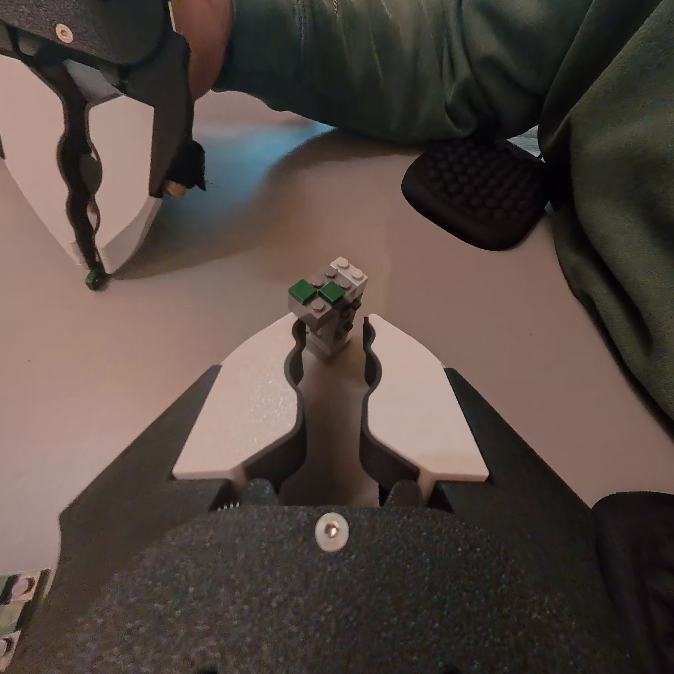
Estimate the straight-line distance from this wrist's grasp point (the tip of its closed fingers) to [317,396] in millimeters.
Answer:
48

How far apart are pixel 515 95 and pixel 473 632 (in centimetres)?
37.8

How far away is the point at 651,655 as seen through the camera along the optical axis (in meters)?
0.116

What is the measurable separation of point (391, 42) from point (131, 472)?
333mm

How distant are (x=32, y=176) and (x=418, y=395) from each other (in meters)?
0.204

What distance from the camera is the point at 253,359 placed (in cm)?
9.5

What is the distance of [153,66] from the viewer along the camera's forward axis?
13.1 centimetres

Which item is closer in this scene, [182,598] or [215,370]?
[182,598]

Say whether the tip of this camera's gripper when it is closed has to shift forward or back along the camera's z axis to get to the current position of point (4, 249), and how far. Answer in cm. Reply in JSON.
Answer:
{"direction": "forward", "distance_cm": 2.6}

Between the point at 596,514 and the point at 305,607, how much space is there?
18.9 cm

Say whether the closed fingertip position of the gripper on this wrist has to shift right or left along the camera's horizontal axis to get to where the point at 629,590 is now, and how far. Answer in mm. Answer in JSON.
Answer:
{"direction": "right", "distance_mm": 132}

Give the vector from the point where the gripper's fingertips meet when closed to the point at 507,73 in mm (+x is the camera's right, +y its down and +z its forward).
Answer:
(151, -222, 105)

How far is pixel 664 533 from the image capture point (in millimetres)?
139

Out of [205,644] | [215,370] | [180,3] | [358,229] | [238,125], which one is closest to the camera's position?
[205,644]

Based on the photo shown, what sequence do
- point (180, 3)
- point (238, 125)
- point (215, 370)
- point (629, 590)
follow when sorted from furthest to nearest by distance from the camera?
point (238, 125)
point (180, 3)
point (629, 590)
point (215, 370)

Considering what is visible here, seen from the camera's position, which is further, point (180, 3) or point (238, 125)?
point (238, 125)

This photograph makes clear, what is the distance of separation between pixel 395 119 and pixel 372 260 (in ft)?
0.539

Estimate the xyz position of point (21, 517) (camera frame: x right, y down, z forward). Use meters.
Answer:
(-0.128, 0.074, 0.115)

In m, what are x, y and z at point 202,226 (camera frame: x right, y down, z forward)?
(-0.098, -0.081, 0.207)

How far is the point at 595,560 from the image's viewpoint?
0.140 metres

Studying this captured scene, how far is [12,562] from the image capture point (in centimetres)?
10.8

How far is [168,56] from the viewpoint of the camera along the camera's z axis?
131 millimetres

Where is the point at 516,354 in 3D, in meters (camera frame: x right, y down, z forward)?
(0.128, 0.012, 0.201)

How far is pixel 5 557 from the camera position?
109 mm

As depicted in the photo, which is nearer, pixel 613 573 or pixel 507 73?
pixel 613 573

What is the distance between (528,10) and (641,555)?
36.4 centimetres

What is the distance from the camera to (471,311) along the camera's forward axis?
21.4 cm
